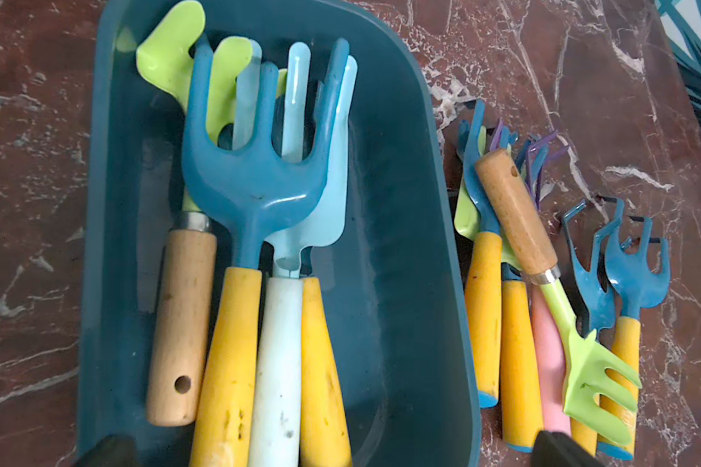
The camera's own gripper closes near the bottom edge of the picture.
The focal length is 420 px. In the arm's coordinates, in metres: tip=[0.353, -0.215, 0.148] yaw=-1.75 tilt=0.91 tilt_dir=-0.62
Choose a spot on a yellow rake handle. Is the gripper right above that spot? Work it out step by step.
Yellow rake handle: pixel (221, 398)
Spot straight below the gripper: (224, 412)
Gap right in the image ≈ -0.001 m
Gap up in the image ≈ 0.005 m
Image right, in the arm's axes = (cos(yaw), sin(yaw)) = (cos(-1.75), sin(-1.75)) = (-0.178, -0.984)
Image up, in the arm's axes = (-sin(yaw), cos(yaw)) = (0.984, -0.178)
Move = gap right × image right + gap up × image up = -0.001 × (-0.178, -0.984) + 0.005 × (0.984, -0.178) = (0.005, 0.000) m
Target = tip + move = (0.353, -0.215) + (0.005, 0.000) = (0.358, -0.215) m
Length of the move = √(0.005² + 0.000²) = 0.005 m
Lined up (within 0.02 m)? 0.005 < 0.02, so yes
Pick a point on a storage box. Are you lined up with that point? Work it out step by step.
Storage box: pixel (389, 326)
Spot straight below the gripper: (224, 412)
Gap right in the image ≈ 0.103 m
Gap up in the image ≈ 0.038 m
Image right, in the arm's axes = (cos(yaw), sin(yaw)) = (cos(-1.75), sin(-1.75)) = (-0.178, -0.984)
Image up, in the arm's axes = (-sin(yaw), cos(yaw)) = (0.984, -0.178)
Move = gap right × image right + gap up × image up = 0.103 × (-0.178, -0.984) + 0.038 × (0.984, -0.178) = (0.019, -0.108) m
Target = tip + move = (0.353, -0.215) + (0.019, -0.108) = (0.372, -0.323) m
Length of the move = √(0.019² + (-0.108)²) = 0.110 m
Lined up (within 0.02 m)? 0.110 ≥ 0.02, so no
